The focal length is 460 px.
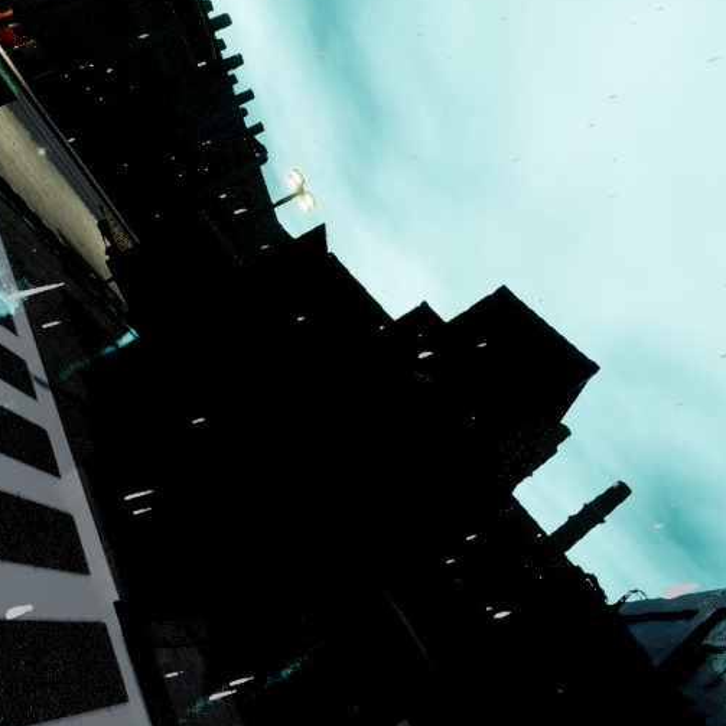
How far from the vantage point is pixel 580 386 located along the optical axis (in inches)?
360

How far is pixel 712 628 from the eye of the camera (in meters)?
13.3

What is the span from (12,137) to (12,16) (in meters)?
3.67

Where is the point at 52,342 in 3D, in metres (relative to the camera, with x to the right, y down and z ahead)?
(-5.89, -0.41, 8.73)

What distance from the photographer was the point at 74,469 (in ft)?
21.7

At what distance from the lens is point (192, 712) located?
5335 millimetres

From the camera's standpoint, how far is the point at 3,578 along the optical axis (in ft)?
13.8

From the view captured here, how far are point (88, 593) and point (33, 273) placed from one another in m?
7.88

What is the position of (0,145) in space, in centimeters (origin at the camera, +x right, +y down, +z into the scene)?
(-1056, -640, 1320)

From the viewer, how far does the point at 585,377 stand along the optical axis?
8.59 meters

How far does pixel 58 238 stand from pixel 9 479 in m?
10.4

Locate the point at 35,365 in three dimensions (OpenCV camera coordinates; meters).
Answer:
(-5.25, 0.02, 7.39)

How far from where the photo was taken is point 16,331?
748 centimetres

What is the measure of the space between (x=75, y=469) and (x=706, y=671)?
14978 mm

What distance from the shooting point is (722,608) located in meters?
13.3

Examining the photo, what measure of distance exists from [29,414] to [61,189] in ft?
54.9

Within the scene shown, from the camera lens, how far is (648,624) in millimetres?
17374

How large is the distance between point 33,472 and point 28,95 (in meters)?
36.8
